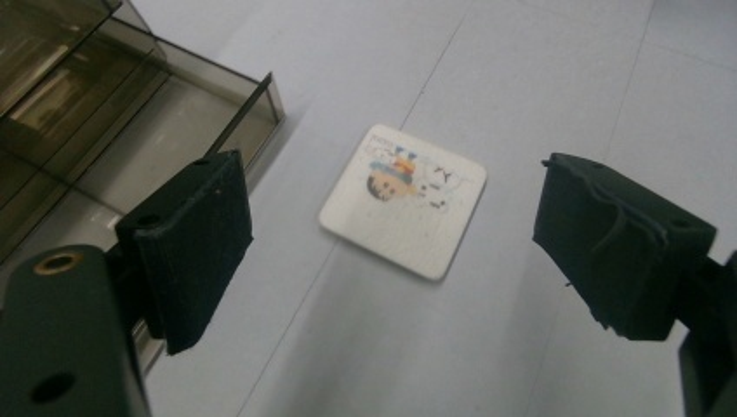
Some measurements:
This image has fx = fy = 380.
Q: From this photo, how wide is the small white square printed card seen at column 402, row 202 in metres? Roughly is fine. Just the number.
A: 0.06
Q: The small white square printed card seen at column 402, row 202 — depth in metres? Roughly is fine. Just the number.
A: 0.16
